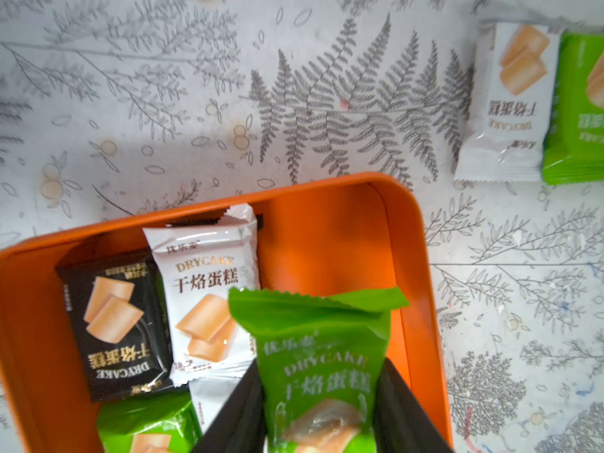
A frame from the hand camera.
Query: Picture this frame reflected across its vertical center line. On which side of the black packet at 127,367, left or right, does the green packet at 590,139 land?
Result: left
Query: If someone named the wrong side of the white packet at 205,257 for the green packet at 590,139 from the camera's view, which side would the error say: right or left?
Result: left
Query: Is it false that the white packet at 205,257 sits right of the photo's centre?
Result: yes
Query: Scanning this photo from bottom to top, which of the black packet at 127,367 or the white packet at 205,257 do you reach last?
Result: the white packet
